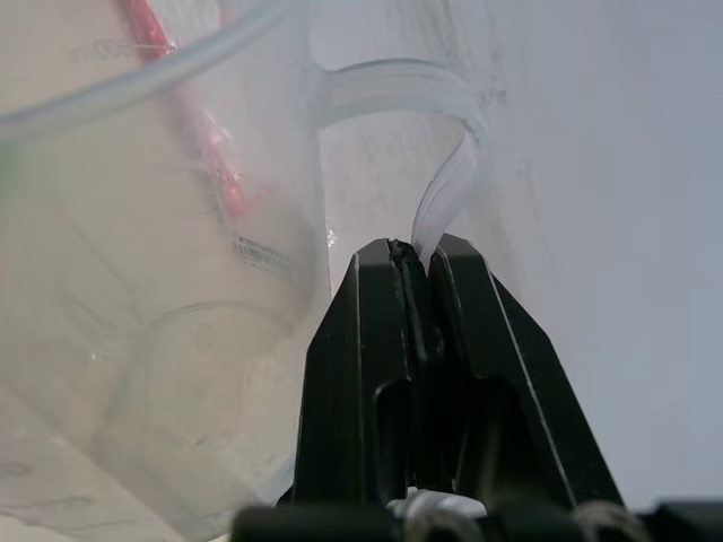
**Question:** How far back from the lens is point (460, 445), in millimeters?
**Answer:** 64 millimeters.

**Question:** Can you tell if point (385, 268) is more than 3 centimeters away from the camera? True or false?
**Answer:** True.

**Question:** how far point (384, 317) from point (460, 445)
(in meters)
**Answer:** 0.021 meters.

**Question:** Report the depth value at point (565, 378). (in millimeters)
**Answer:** 61 millimeters.

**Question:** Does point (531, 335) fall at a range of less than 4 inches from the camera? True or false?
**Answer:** True.

